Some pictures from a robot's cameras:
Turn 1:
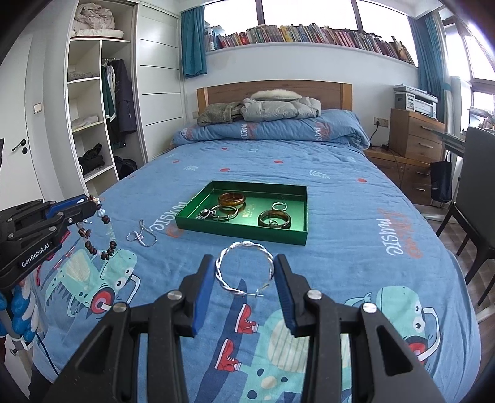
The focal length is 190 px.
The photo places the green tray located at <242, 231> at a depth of 15.3 inches.
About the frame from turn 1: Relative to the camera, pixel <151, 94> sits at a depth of 53.6 inches.
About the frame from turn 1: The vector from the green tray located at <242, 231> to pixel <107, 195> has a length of 27.9 inches.
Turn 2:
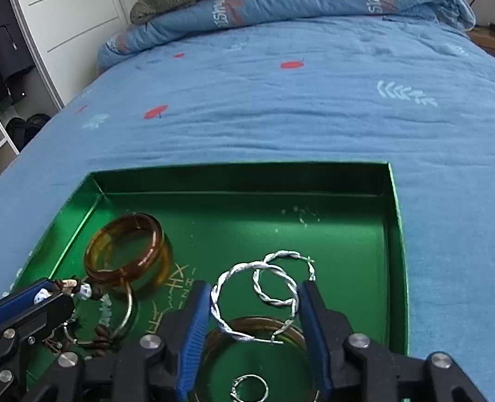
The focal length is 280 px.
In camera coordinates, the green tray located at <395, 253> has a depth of 5.8 inches.
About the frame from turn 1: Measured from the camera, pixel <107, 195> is 27.8 inches away.
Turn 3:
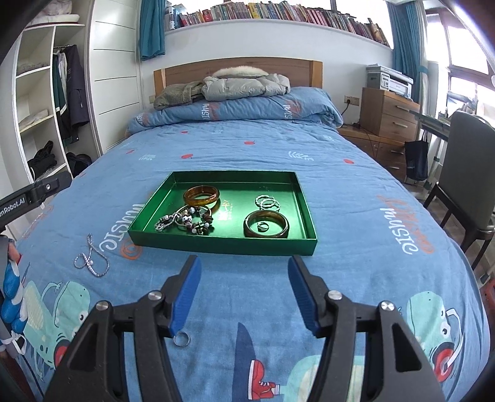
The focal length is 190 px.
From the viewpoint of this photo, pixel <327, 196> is 15.8 inches away.
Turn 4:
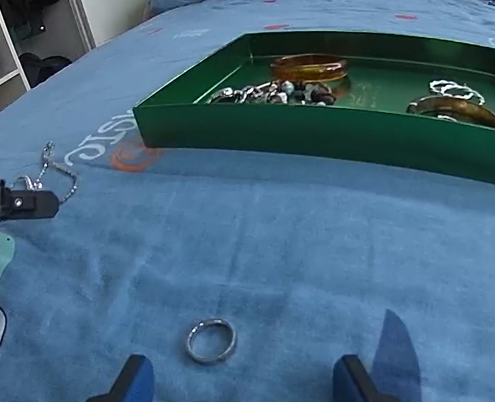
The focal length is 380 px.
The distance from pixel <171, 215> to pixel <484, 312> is 6.5 inches.
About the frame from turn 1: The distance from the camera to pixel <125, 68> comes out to 41.4 inches.
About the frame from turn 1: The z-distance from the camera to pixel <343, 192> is 21.8 inches.
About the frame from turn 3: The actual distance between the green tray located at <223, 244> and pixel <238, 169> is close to 12.2 inches.
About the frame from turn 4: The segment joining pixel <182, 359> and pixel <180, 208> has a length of 3.8 inches.
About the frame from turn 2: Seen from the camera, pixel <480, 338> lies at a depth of 4.3 inches.
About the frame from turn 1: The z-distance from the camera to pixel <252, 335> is 8.6 inches.
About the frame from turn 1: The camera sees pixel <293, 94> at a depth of 52.1 inches.
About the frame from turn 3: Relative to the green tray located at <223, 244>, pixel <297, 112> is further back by 33.2 inches.
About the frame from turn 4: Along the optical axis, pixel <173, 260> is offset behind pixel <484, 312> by 2.2 inches.
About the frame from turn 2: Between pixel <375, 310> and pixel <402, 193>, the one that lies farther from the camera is pixel <402, 193>.
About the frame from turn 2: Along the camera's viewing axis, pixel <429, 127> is 10.4 inches out.
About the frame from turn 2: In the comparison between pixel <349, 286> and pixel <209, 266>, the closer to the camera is pixel <349, 286>.
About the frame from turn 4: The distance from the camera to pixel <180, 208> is 8.3 inches.
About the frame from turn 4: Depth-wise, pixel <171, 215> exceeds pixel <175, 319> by 2.2 inches.
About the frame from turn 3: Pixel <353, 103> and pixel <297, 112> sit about 34.5 inches from each other.
